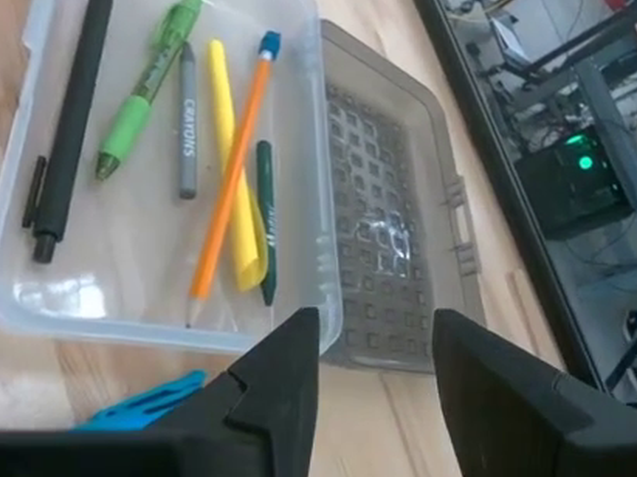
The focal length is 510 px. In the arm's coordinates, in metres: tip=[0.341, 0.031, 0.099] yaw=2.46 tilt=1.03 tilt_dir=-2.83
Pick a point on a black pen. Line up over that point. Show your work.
Black pen: at (51, 191)
Where the gripper would land: (147, 389)
Gap right in the image ≈ -0.049 m
Gap up in the image ≈ 0.065 m
Image right, in the arm's axes = (cos(yaw), sin(yaw)) = (cos(2.46), sin(2.46)) = (-0.777, 0.630)
Image up, in the arm's axes = (-sin(yaw), cos(yaw)) = (-0.630, -0.777)
Move = gap right × image right + gap up × image up = -0.049 × (-0.777, 0.630) + 0.065 × (-0.630, -0.777) = (-0.003, -0.081) m
New position = tip + move = (0.341, 0.031) + (-0.003, -0.081) = (0.338, -0.050) m
Length of the move = √((-0.003)² + (-0.081)²) = 0.081 m
Already lined up (within 0.02 m)? 0.081 ≥ 0.02, so no
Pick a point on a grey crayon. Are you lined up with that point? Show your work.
Grey crayon: at (189, 67)
Where the gripper would land: (147, 389)
Gap right in the image ≈ -0.004 m
Gap up in the image ≈ 0.155 m
Image right, in the arm's axes = (cos(yaw), sin(yaw)) = (cos(2.46), sin(2.46)) = (-0.777, 0.630)
Image up, in the arm's axes = (-sin(yaw), cos(yaw)) = (-0.630, -0.777)
Move = gap right × image right + gap up × image up = -0.004 × (-0.777, 0.630) + 0.155 × (-0.630, -0.777) = (-0.095, -0.123) m
New position = tip + move = (0.341, 0.031) + (-0.095, -0.123) = (0.246, -0.092) m
Length of the move = √((-0.095)² + (-0.123)²) = 0.155 m
Lined up (within 0.02 m)? 0.155 ≥ 0.02, so no
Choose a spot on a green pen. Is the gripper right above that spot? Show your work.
Green pen: at (175, 28)
Where the gripper would land: (147, 389)
Gap right in the image ≈ -0.015 m (measured parallel to the ground, though from here the point appears right of the landing spot)
Gap up in the image ≈ 0.174 m
Image right, in the arm's axes = (cos(yaw), sin(yaw)) = (cos(2.46), sin(2.46)) = (-0.777, 0.630)
Image up, in the arm's axes = (-sin(yaw), cos(yaw)) = (-0.630, -0.777)
Move = gap right × image right + gap up × image up = -0.015 × (-0.777, 0.630) + 0.174 × (-0.630, -0.777) = (-0.098, -0.145) m
New position = tip + move = (0.341, 0.031) + (-0.098, -0.145) = (0.243, -0.114) m
Length of the move = √((-0.098)² + (-0.145)²) = 0.175 m
Lined up (within 0.02 m)? 0.175 ≥ 0.02, so no
